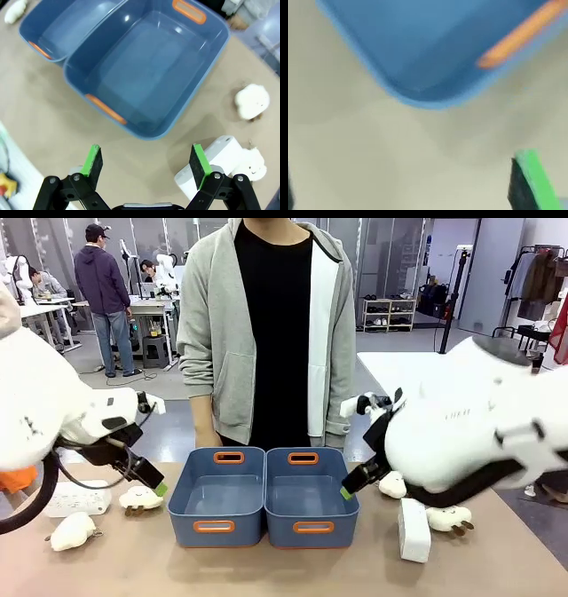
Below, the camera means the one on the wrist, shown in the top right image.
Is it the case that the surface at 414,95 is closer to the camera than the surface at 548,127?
yes
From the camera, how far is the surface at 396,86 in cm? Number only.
30.0
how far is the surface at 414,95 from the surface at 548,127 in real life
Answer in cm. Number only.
13.7
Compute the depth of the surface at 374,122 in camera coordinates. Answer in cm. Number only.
31.0
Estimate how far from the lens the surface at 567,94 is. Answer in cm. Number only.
33.0
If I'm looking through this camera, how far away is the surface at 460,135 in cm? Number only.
32.0
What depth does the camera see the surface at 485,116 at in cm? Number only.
32.2
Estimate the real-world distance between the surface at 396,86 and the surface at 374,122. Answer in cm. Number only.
3.5
